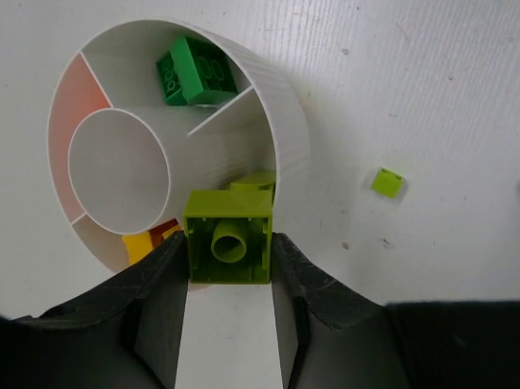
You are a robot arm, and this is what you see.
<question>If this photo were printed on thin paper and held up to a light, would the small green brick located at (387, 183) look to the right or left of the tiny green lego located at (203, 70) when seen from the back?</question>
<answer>Left</answer>
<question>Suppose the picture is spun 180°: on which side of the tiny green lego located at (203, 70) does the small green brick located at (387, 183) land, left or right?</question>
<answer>Left</answer>
